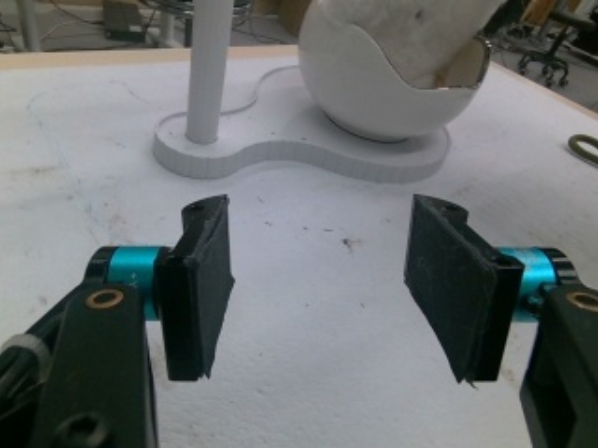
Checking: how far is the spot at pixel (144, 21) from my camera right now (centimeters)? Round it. 202 centimeters.
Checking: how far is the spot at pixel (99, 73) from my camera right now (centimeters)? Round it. 32 centimeters.
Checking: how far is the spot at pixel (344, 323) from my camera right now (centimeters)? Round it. 19 centimeters.
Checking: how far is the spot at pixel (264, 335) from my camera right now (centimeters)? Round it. 18 centimeters.
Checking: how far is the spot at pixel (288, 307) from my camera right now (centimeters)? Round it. 19 centimeters.
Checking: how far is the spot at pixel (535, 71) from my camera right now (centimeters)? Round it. 326 centimeters.
